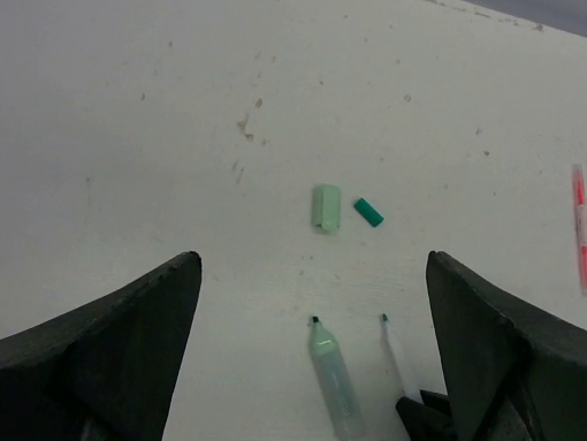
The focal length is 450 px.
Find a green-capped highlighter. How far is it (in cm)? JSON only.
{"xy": [341, 400], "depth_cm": 36.8}
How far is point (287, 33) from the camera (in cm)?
47.8
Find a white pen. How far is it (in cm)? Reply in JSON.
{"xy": [408, 377], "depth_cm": 39.9}
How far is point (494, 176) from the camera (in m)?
0.50
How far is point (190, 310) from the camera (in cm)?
13.2
